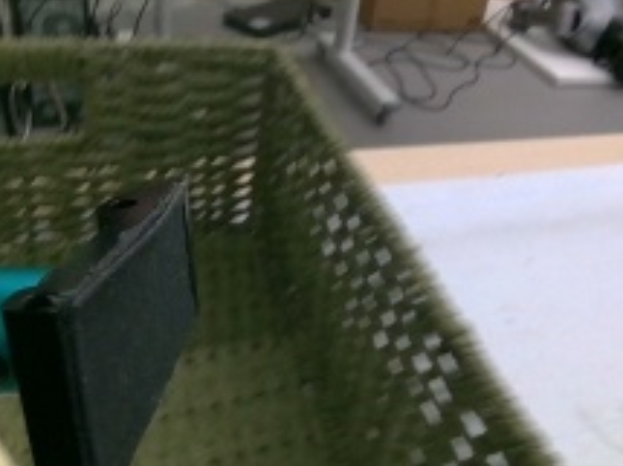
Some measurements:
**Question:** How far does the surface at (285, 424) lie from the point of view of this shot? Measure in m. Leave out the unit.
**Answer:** 0.275

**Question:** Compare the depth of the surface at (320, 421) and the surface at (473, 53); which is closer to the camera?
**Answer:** surface at (320, 421)

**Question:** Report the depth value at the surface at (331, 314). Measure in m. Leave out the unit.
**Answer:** 0.257

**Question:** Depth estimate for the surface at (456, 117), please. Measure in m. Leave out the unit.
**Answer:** 1.952

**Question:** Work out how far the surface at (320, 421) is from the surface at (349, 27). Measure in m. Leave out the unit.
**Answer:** 1.885

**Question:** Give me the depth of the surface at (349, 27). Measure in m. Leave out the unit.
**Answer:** 2.002

